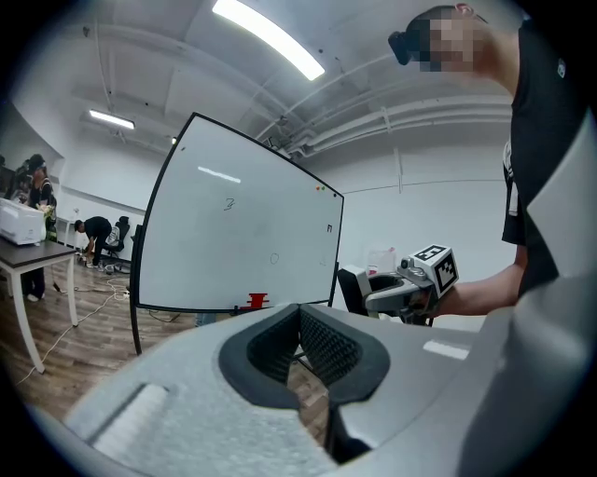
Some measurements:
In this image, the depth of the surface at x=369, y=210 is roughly 169 cm.
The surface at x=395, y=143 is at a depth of 157 cm.
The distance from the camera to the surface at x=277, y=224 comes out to 77 cm.
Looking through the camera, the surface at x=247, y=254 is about 66 cm away.
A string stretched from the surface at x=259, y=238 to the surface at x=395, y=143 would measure 225 cm.
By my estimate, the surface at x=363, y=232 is 168 cm from the camera.
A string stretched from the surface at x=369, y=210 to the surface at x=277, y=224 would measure 141 cm.
